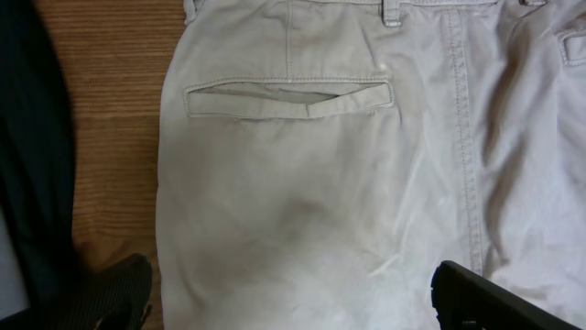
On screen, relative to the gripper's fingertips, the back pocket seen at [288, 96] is higher.
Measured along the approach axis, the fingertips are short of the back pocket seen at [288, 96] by 15 centimetres.
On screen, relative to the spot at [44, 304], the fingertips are higher.
